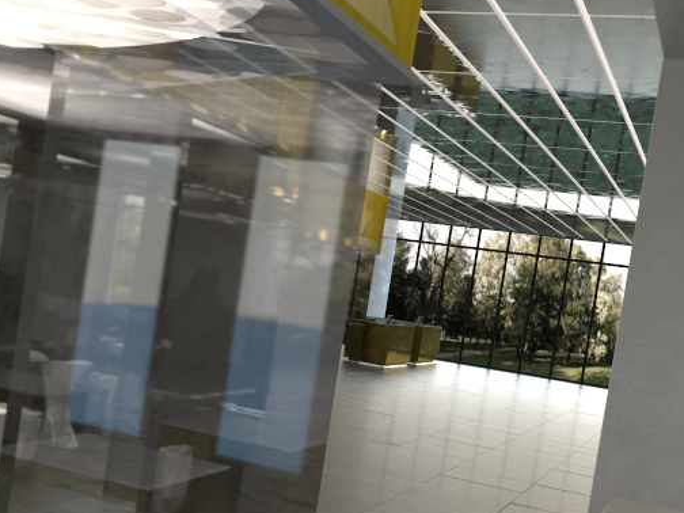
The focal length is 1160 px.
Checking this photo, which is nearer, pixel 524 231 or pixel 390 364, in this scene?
pixel 390 364

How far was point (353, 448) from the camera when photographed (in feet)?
65.0

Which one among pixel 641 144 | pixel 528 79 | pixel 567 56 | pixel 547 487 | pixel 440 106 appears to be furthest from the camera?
pixel 641 144

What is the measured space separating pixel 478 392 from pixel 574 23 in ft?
79.3

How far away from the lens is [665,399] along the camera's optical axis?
1265 centimetres

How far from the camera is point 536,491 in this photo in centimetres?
1863

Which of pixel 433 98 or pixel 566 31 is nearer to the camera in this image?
pixel 566 31

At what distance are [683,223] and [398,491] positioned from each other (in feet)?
18.4

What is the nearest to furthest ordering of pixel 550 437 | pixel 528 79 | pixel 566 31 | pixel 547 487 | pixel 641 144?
pixel 566 31
pixel 528 79
pixel 547 487
pixel 641 144
pixel 550 437

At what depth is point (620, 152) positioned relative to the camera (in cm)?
2420

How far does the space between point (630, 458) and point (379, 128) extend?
42.2 feet

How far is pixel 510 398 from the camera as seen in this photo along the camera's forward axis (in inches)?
1463

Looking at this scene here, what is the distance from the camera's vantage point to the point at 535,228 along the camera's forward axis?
48.9m

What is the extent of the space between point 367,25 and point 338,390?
971 inches

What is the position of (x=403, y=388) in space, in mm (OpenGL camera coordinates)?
(1610, -3755, -34131)

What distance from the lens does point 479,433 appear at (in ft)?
83.9

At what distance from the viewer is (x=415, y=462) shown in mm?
19515

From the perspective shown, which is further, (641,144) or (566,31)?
(641,144)

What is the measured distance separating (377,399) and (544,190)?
25.6 ft

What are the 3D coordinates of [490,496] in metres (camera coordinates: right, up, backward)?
(2.00, -3.41, -17.41)

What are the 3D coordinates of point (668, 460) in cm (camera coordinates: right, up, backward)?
(310, -204, -1260)

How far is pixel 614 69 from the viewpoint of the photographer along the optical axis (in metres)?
16.4

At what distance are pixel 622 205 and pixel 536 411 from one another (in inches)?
243
